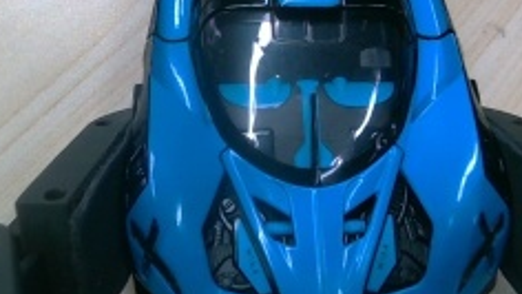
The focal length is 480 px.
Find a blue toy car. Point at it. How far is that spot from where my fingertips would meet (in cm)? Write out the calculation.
Where the fingertips would meet: pixel (299, 140), depth ≈ 11.4 cm
Blue toy car: pixel (319, 213), depth ≈ 7.1 cm
Forward = object depth − fingertip depth = 7.1 − 11.4 = -4.3 cm
Right of the fingertips ≈ -0.1 cm
Down from the fingertips ≈ 0.8 cm
Straight-line distance = √(forward² + right² + down²) = √((-4.3)² + (-0.1)² + 0.8²) = 4.4 cm
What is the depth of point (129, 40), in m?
0.127
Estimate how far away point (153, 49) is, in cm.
8.6
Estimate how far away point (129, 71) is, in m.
0.122
